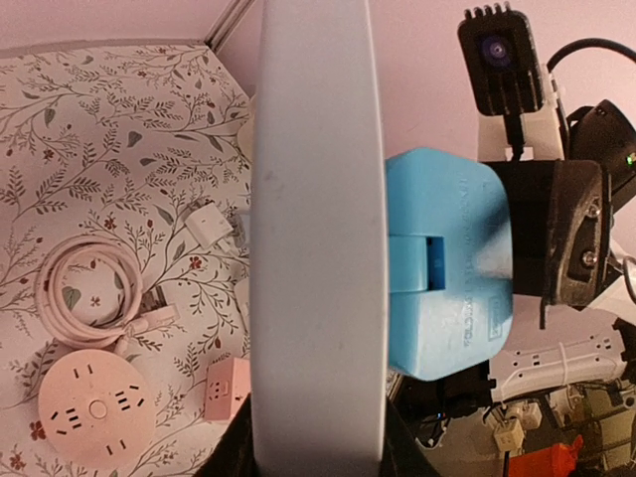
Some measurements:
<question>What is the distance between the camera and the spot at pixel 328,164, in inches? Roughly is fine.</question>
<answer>3 inches</answer>
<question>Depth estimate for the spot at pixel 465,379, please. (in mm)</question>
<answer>401 millimeters</answer>
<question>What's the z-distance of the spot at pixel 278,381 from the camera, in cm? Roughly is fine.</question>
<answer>6 centimeters</answer>
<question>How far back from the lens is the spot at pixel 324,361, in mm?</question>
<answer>62 millimeters</answer>
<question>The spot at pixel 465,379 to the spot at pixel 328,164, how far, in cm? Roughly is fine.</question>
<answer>44 centimeters</answer>
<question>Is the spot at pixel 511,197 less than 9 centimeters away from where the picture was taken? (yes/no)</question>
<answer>No</answer>
